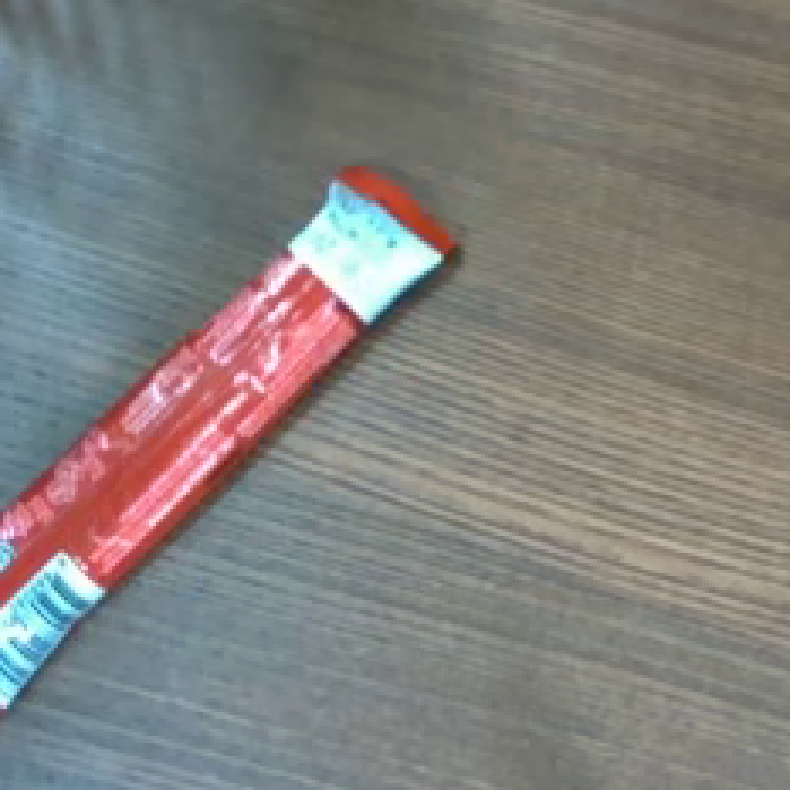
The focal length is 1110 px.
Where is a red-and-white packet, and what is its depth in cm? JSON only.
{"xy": [72, 537], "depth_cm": 24.5}
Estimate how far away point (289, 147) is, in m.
0.285
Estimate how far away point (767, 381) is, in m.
0.277
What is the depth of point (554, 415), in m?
0.271
